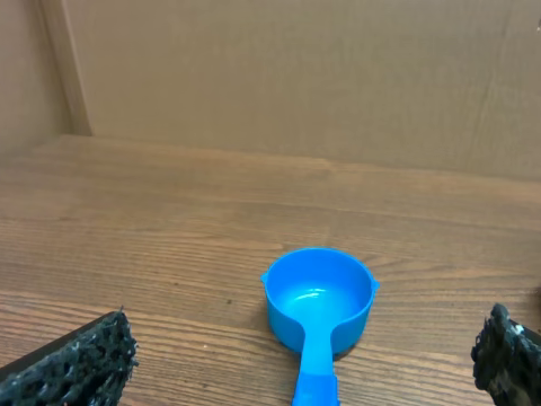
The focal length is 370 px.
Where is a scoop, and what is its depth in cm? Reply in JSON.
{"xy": [320, 285], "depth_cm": 33.6}
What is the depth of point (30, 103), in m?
0.608
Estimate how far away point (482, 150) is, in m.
0.585
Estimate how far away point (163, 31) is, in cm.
56.7
